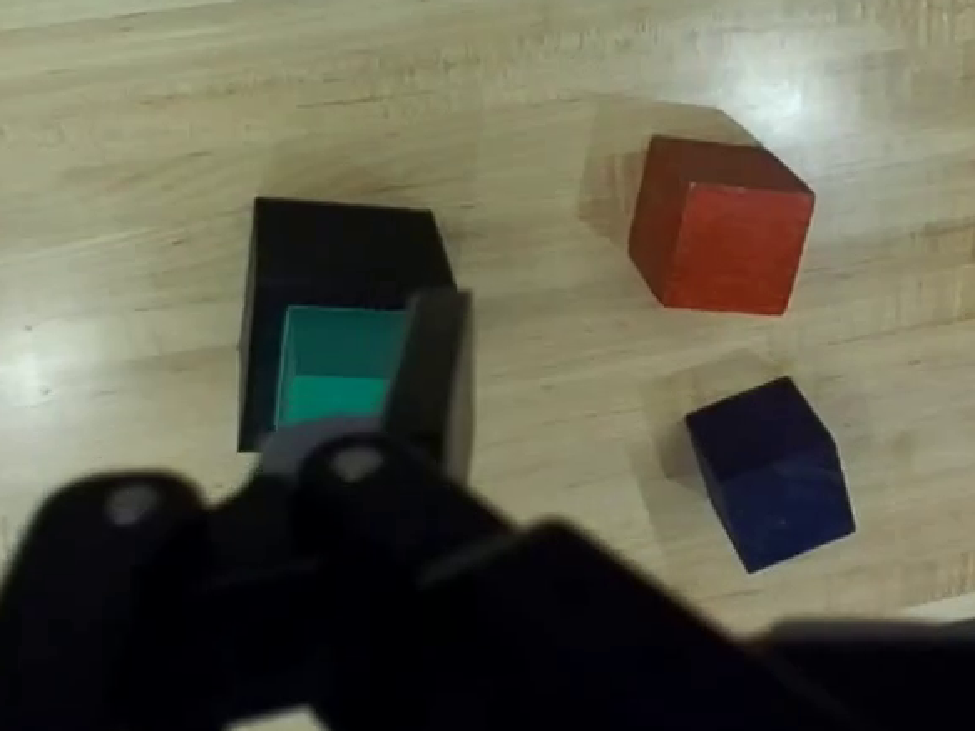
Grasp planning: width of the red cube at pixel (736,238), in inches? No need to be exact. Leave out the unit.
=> 3
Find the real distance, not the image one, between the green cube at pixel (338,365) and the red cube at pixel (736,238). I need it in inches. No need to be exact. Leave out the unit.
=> 6
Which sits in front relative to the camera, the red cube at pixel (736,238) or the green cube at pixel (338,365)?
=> green cube
